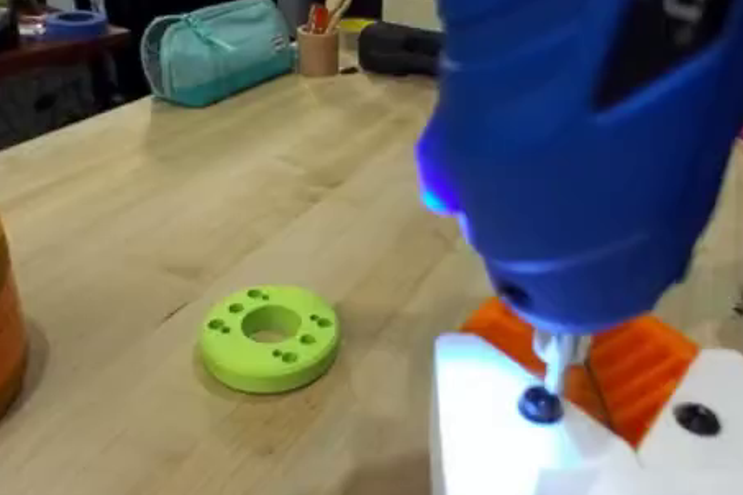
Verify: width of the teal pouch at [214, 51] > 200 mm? No
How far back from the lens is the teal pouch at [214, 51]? About 0.720 m.
